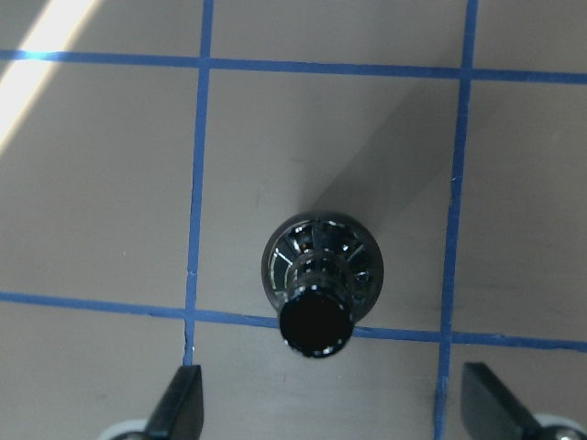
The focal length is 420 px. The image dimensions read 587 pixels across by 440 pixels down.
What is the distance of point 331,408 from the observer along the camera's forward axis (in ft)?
1.323

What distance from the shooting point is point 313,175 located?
395 millimetres

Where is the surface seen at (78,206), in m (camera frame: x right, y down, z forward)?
(-0.215, -0.012, 0.416)

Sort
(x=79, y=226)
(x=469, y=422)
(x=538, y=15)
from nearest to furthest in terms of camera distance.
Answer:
(x=469, y=422) → (x=538, y=15) → (x=79, y=226)

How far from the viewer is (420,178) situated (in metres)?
0.387

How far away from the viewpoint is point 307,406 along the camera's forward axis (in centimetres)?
40.5

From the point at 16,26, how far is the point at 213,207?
264 mm

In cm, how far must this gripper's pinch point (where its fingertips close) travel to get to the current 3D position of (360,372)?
25.8

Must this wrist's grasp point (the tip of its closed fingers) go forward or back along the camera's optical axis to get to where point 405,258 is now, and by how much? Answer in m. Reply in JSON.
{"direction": "forward", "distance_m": 0.231}

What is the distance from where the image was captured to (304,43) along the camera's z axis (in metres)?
0.391

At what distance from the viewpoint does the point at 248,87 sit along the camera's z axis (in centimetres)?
39.7

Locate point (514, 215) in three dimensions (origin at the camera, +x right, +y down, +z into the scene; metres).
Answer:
(0.195, -0.003, 0.382)

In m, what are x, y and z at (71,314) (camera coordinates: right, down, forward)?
(-0.225, 0.095, 0.422)

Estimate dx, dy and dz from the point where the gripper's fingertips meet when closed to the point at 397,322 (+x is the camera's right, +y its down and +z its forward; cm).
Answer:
(8.1, 3.7, 23.4)

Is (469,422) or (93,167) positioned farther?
(93,167)

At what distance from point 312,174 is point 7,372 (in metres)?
0.369

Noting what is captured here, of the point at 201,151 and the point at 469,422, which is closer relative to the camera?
the point at 469,422

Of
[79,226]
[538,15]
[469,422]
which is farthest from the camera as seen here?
[79,226]

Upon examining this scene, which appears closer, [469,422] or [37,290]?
[469,422]

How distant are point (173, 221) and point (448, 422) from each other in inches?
12.61

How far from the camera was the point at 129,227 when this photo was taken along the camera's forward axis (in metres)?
0.413

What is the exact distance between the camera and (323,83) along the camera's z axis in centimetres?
39.1

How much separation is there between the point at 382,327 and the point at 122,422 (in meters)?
0.275

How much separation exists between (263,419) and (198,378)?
0.989ft

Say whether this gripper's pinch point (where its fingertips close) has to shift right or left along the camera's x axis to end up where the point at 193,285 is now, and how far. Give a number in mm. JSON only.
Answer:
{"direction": "left", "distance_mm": 112}

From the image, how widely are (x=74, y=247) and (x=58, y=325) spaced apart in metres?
0.081

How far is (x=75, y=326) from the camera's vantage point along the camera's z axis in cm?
42.2
